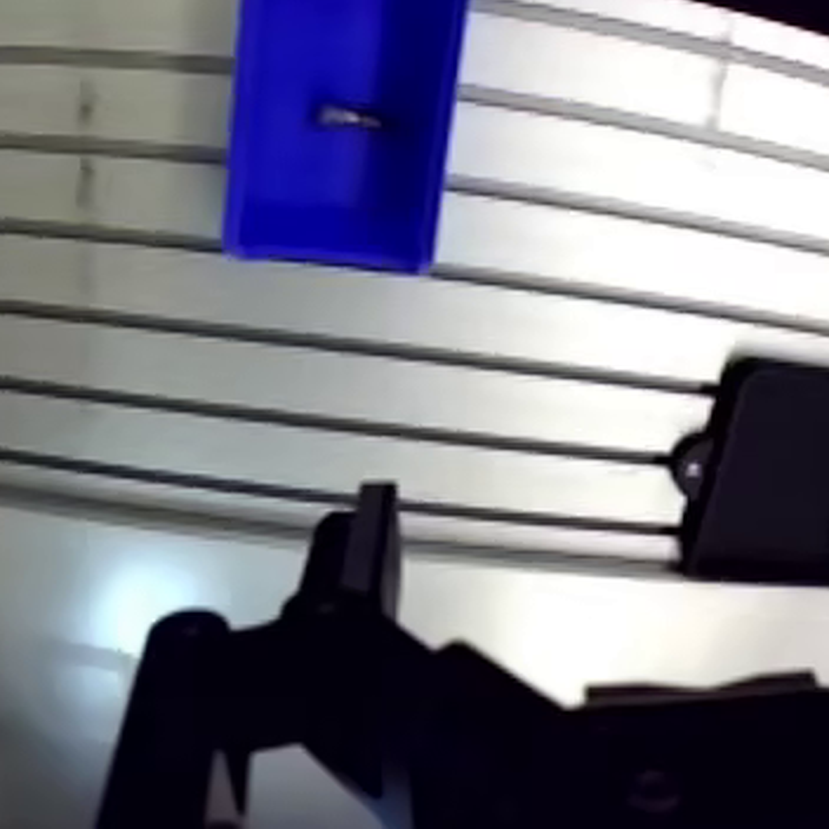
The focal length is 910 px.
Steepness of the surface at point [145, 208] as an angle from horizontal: 0°
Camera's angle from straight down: 22°
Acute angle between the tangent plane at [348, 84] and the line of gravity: 88°
